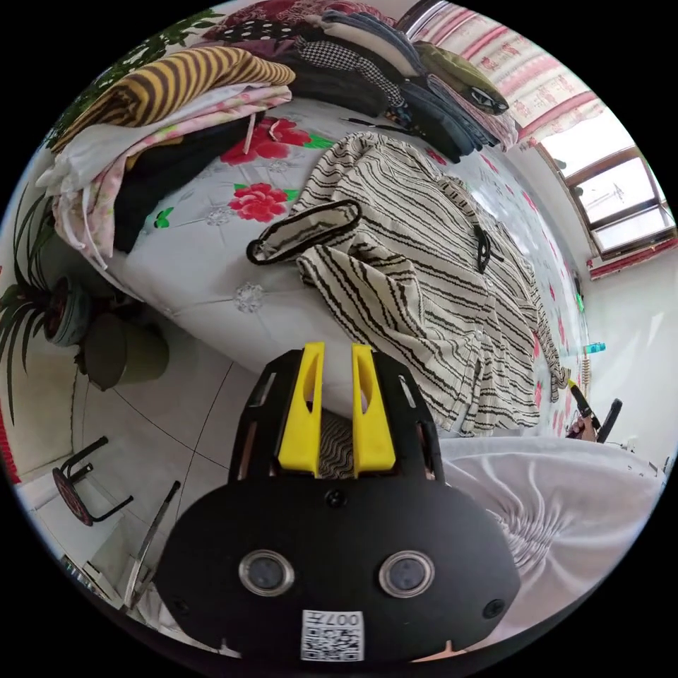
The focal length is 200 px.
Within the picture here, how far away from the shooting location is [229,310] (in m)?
0.190

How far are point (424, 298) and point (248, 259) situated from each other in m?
0.237

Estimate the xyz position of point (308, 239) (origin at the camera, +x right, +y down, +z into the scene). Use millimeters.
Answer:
(-36, -114, 197)

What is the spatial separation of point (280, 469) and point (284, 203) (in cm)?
29.7

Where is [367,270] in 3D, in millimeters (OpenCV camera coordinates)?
(27, -77, 197)

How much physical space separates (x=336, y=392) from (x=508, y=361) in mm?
379

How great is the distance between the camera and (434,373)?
0.252 m

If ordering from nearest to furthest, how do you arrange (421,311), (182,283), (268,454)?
(268,454) → (182,283) → (421,311)

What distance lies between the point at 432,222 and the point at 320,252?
248 millimetres

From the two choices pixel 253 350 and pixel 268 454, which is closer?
pixel 268 454

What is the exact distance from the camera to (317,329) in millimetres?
212

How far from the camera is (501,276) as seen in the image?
14.25 inches

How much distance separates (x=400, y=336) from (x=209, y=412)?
1.035 metres

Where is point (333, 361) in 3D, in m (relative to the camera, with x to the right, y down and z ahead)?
(-0.009, 0.018, 0.214)

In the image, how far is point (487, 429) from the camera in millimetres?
268

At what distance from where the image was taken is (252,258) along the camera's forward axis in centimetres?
18.9

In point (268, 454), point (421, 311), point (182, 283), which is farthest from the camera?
point (421, 311)

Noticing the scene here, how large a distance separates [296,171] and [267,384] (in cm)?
33.1

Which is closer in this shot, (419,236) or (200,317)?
(200,317)

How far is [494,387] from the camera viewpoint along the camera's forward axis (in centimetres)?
27.7

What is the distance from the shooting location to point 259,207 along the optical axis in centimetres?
21.4

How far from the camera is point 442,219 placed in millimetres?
303

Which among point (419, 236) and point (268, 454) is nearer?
point (268, 454)
